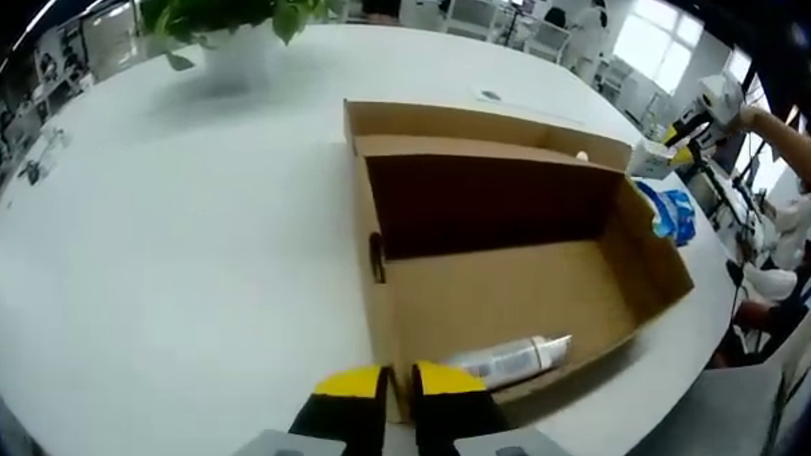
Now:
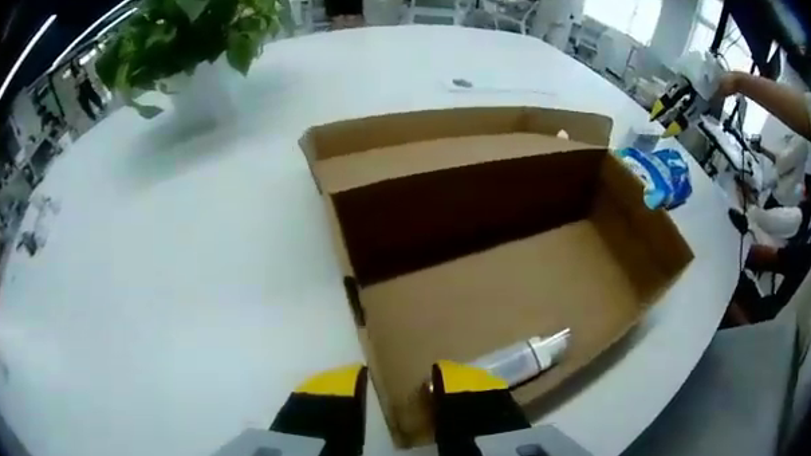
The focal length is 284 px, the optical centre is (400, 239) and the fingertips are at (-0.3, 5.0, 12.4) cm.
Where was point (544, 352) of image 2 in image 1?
[546, 353]
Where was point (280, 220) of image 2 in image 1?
[302, 188]
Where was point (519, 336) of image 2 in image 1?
[525, 333]
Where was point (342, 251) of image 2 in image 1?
[371, 211]
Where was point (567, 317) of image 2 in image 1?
[570, 324]
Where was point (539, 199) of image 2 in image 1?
[555, 210]
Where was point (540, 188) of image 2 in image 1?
[558, 199]
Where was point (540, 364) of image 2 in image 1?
[541, 364]
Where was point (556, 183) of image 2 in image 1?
[573, 197]
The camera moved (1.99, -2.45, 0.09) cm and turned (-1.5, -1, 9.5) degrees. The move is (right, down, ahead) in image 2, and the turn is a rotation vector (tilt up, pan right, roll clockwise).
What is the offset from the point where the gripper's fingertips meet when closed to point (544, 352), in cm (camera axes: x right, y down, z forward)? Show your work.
Same point in image 1: (546, 353)
Lens distortion: too large to triangulate
Estimated depth: about 17.6 cm
Right of the camera: about 10.5 cm
Down from the camera: about 8.2 cm
From the fingertips = (right, down, depth) - fingertips = (10.5, 8.2, 17.6) - (-0.3, 5.0, 12.4) = (10.8, 3.2, 5.2) cm
If I closed now, would that point be between the fingertips? no
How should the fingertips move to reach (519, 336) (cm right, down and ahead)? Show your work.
Same point in image 1: (525, 333)
Lens distortion: noticeable, but triangulation still works here
With the camera's turn undone = (525, 333) rotated by (1.5, 1, -9.5) degrees = (543, 303)
Disparity in y = 303 - 336 = -33 px
Pixels from centre = 303 - 239 = 64 px
Depth = (focal length * move down - pixels from centre * move ahead) / disparity = (284 * (-2.45) - 64 * 0.09) / (-33) = (-695.8 - 5.76) / (-33) = -701.56 / (-33) = 21.3 cm
Right of the camera: about 9.9 cm
Down from the camera: about 8.1 cm
From the fingertips = (right, down, depth) - fingertips = (9.9, 8.1, 21.3) - (-0.3, 5.0, 12.4) = (10.2, 3.1, 8.9) cm
If I closed now, would that point be between the fingertips? no
